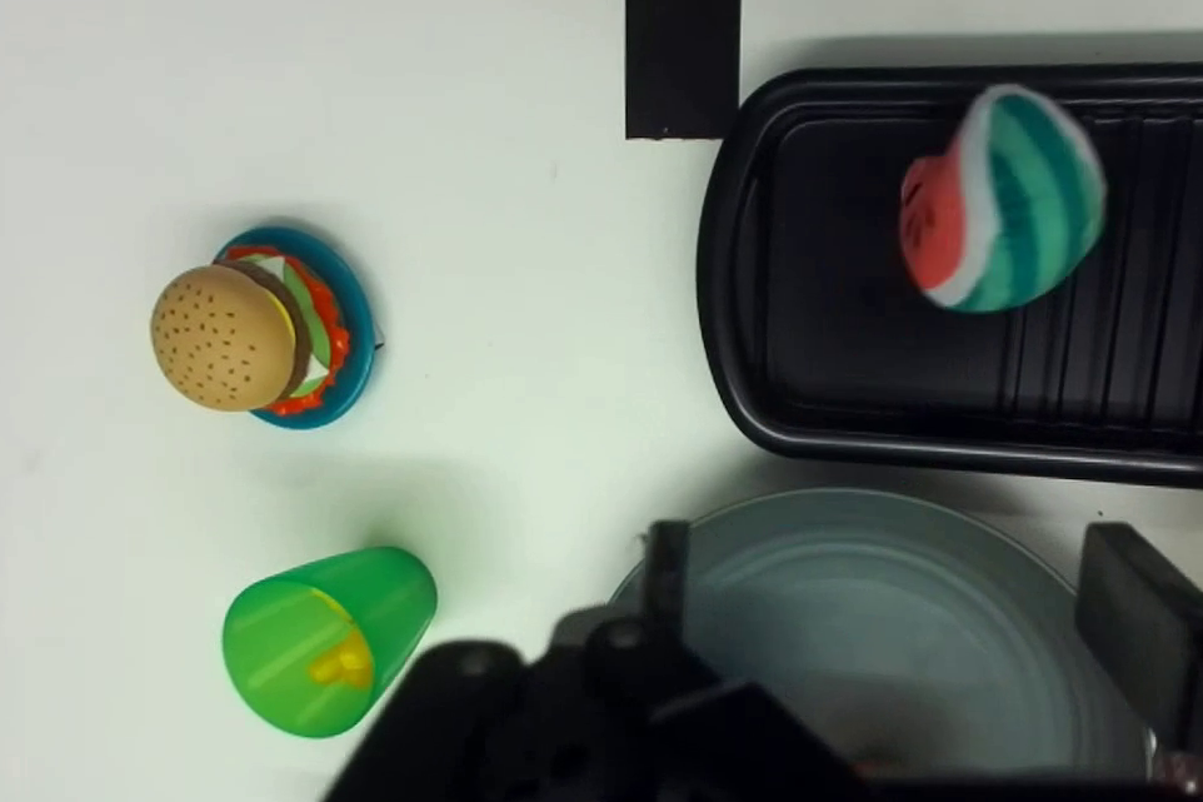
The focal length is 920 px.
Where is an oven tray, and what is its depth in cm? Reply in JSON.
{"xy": [880, 360], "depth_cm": 40.1}
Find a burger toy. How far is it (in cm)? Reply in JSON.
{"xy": [244, 334], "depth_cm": 40.2}
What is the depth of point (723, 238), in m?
0.374
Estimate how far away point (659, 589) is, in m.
0.133
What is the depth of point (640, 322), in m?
0.423
